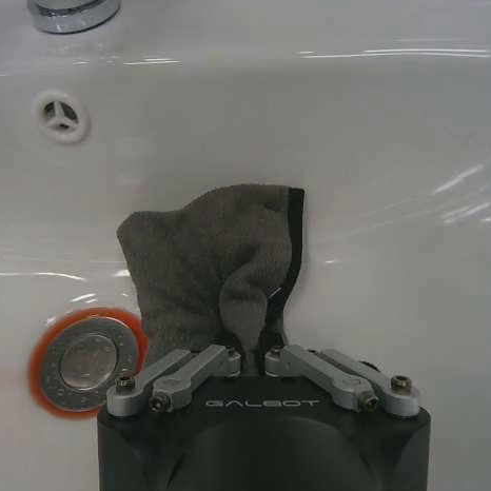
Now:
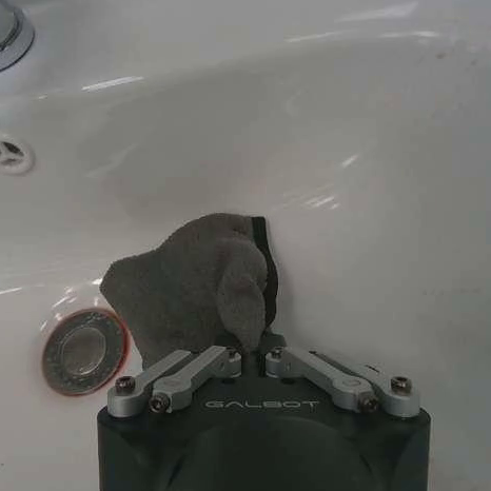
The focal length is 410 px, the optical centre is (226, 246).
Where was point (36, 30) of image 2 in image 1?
[122, 2]
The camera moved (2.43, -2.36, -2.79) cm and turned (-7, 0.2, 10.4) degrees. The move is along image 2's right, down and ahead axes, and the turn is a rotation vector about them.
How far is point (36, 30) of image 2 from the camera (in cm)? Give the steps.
Same point in image 1: (122, 2)
Lens distortion: small
Without the rotation = (122, 2) rotated by (7, -0.2, -10.4) degrees = (61, -46)
Shift in y = -46 - 30 = -76 px
Pixels from centre = -46 - 246 = -292 px
Depth = (focal length × move down - pixels from centre × move ahead) / shift = (410 × (-2.36) - (-292) × (-2.79)) / (-76) = (-967.6 - 814.68) / (-76) = -1782.28 / (-76) = 23.5 cm
